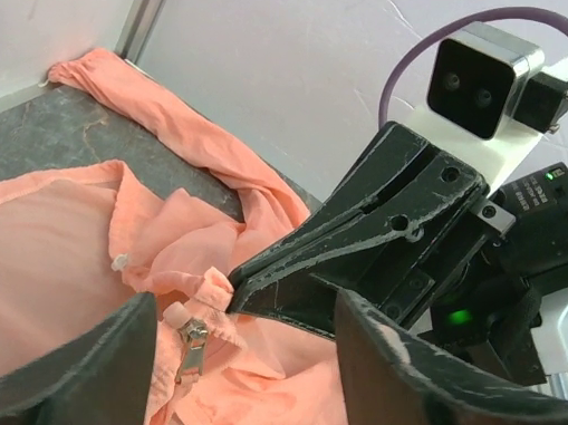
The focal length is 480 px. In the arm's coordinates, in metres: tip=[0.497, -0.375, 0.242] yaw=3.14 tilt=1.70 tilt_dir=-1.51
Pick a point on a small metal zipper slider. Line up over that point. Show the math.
Small metal zipper slider: pixel (192, 331)
Going straight down, the gripper lands at: (181, 383)
Offset right in the picture ≈ -0.003 m
Offset up in the picture ≈ 0.014 m
Picture right, in the arm's axes = (cos(yaw), sin(yaw)) = (cos(3.14), sin(3.14)) = (-1.000, 0.002)
Picture up, in the arm's axes = (-sin(yaw), cos(yaw)) = (-0.002, -1.000)
Move = offset right × picture right + offset up × picture up = -0.003 × (-1.000, 0.002) + 0.014 × (-0.002, -1.000) = (0.003, -0.014) m
Goal = tip + move = (0.497, -0.375) + (0.003, -0.014) = (0.500, -0.389) m
Distance to move = √(0.003² + (-0.014)²) = 0.014 m
Lined up before the move (within 0.02 m)? 0.014 < 0.02, so yes
